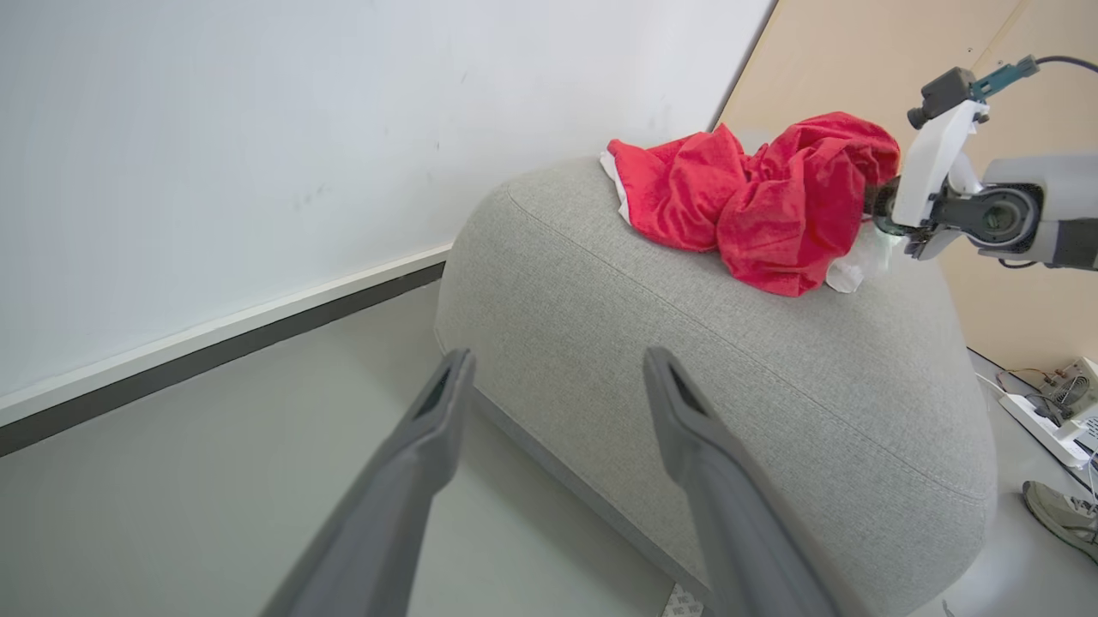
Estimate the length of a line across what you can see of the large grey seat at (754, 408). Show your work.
True span ≈ 49.9 cm
Edges: (436, 310), (995, 483)
Span in the image = √((995 − 436)² + (483 − 310)²) = 585 px
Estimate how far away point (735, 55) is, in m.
1.28
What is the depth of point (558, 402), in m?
0.41
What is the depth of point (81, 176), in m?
0.30
